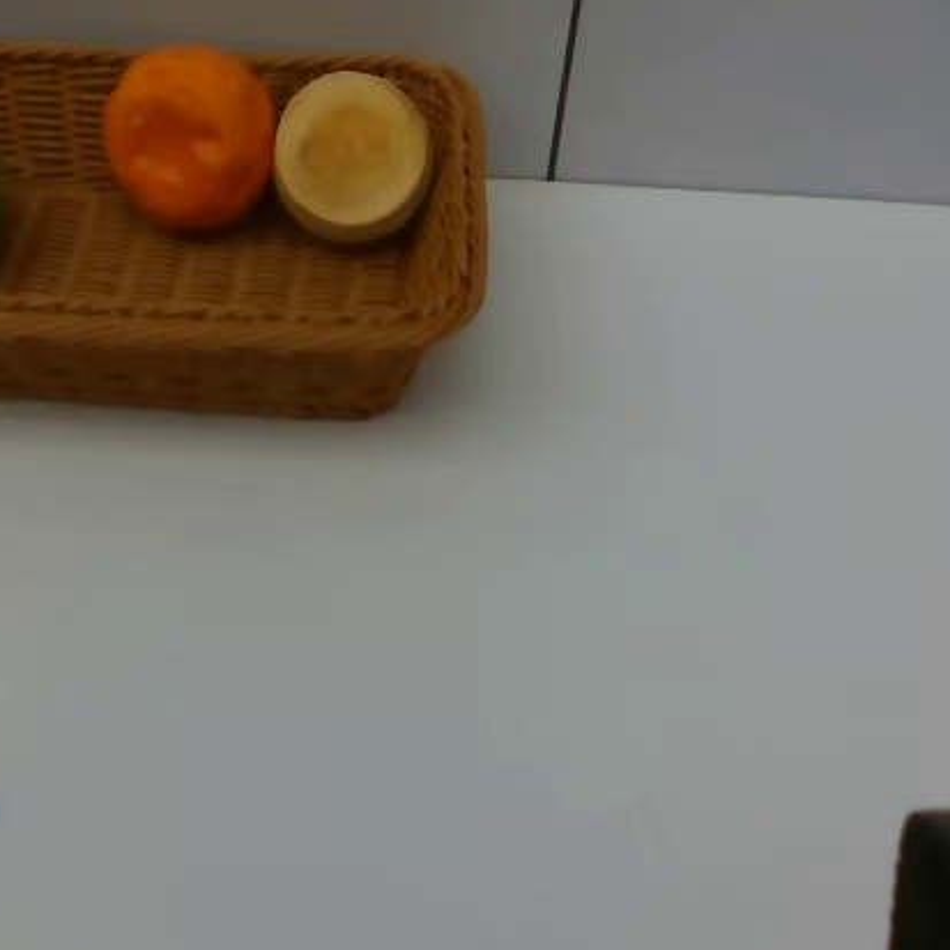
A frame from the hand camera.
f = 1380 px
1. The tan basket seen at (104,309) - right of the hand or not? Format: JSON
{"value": false}
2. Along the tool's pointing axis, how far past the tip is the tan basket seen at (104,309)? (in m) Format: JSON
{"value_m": 0.386}
